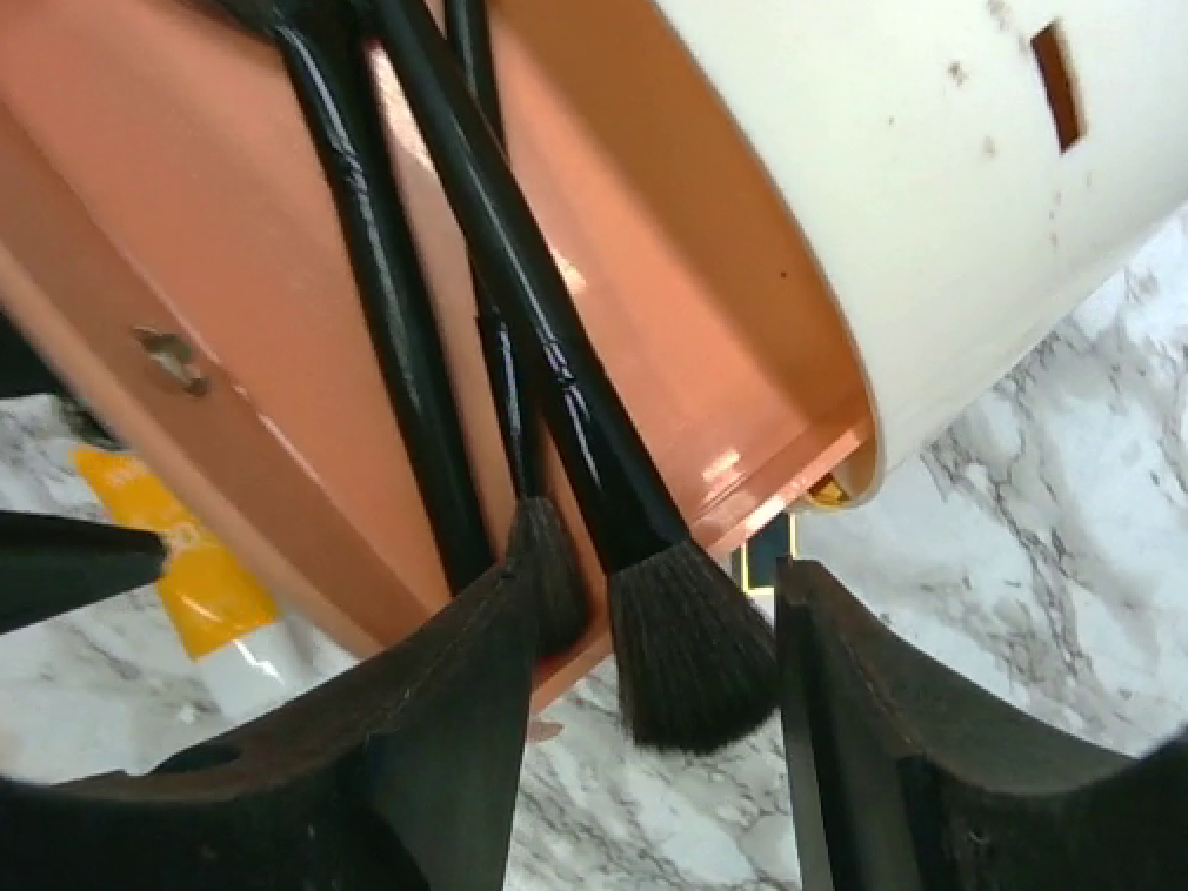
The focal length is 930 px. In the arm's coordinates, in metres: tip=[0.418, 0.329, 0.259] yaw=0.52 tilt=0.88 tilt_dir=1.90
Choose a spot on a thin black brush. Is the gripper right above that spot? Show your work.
Thin black brush: at (316, 24)
Where the gripper would land: (635, 562)
Gap right in the picture: about -0.059 m
Gap up in the picture: about 0.108 m
Picture right, in the arm's axes = (cos(yaw), sin(yaw)) = (cos(0.52), sin(0.52)) = (0.868, 0.497)
Picture up, in the arm's axes = (-sin(yaw), cos(yaw)) = (-0.497, 0.868)
Move = gap right * picture right + gap up * picture up = -0.059 * (0.868, 0.497) + 0.108 * (-0.497, 0.868) = (-0.105, 0.064) m
Goal = tip + move = (0.418, 0.329) + (-0.105, 0.064) = (0.313, 0.393) m
Length of the move = sqrt((-0.105)^2 + 0.064^2) = 0.123 m
Lined up (within 0.02 m)? 0.123 >= 0.02, so no
